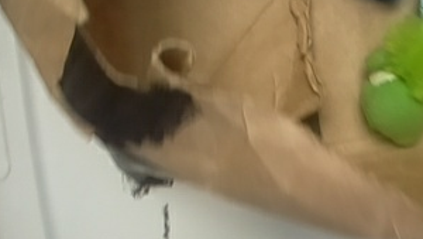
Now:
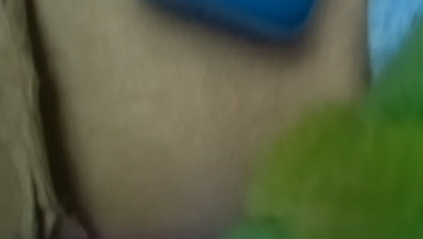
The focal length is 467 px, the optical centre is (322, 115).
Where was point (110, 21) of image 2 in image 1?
out of view
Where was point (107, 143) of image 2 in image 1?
[324, 27]
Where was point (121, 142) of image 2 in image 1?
[329, 27]
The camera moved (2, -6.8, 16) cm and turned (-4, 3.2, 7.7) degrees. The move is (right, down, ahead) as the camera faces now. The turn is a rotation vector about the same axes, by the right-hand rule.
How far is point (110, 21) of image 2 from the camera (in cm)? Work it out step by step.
In image 1: out of view, so can't triangulate
Estimated depth ≈ 8.7 cm
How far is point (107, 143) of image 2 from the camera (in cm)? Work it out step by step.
In image 1: (324, 27)
Lens distortion: small
Without the rotation = (324, 27) rotated by (4, -3.2, -7.7) degrees = (284, -5)
Disparity in x = 284 - 107 = 177 px
Pixels from centre = 284 - 322 = -38 px
Depth = (focal length × move right - pixels from centre × move ahead) / disparity = (467 × 2 - (-38) × 16) / 177 = (934 - (-608)) / 177 = 1542 / 177 = 8.7 cm
